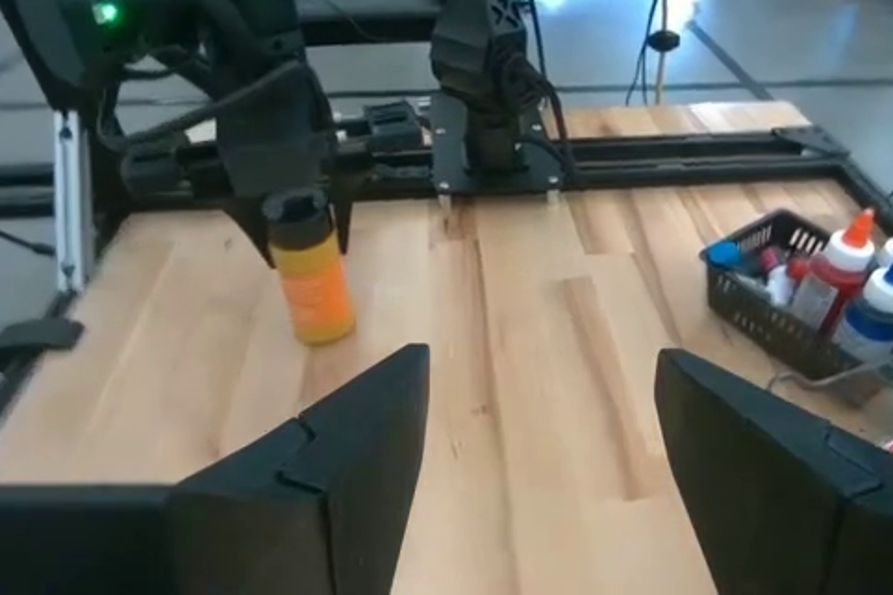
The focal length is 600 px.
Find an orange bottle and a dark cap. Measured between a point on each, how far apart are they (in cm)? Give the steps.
Orange bottle: at (304, 245), depth ≈ 39.8 cm
Dark cap: at (295, 208), depth ≈ 39.0 cm
Gap in the image plane ≈ 2.4 cm
Depth gap = 39.8 - 39.0 = 0.8 cm
Straight-line distance = √(gap in the image plane² + depth gap²) = √(2.4² + 0.8²) = 2.5 cm
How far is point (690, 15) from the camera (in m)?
3.67
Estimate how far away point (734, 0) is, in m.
3.92
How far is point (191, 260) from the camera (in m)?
0.53
